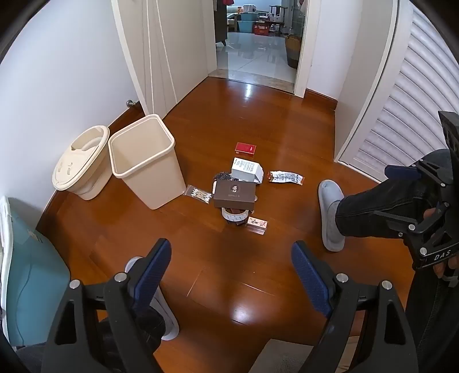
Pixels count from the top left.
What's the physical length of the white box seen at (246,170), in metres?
Approximately 0.116 metres.
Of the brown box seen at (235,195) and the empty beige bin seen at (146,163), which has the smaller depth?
The closer one is the empty beige bin.
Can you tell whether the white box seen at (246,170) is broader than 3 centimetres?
Yep
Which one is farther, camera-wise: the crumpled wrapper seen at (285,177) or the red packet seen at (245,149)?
The red packet is farther.
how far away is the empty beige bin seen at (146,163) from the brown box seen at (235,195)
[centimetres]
~29.5 centimetres
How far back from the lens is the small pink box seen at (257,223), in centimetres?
Close to 58.3 centimetres.
